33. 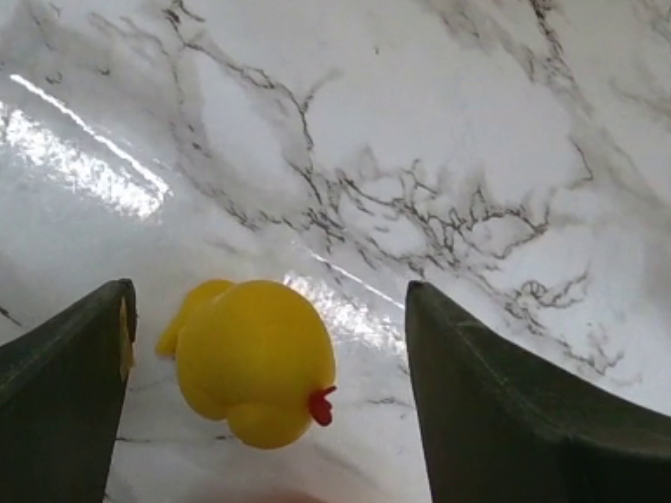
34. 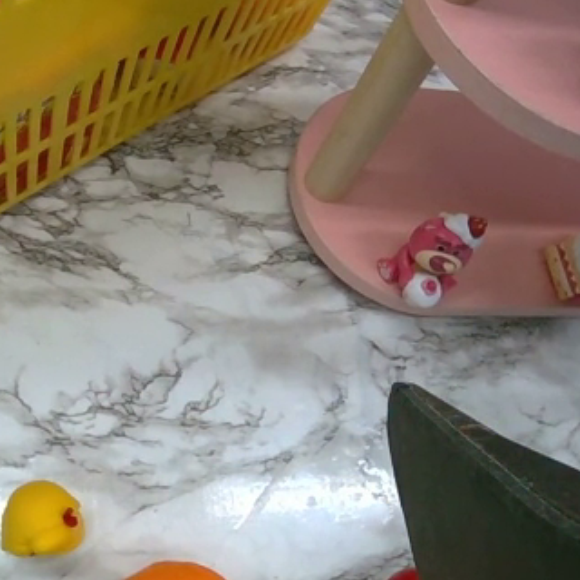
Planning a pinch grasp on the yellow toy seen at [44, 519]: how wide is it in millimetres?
38 mm.
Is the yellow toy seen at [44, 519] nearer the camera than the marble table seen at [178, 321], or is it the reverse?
The yellow toy.
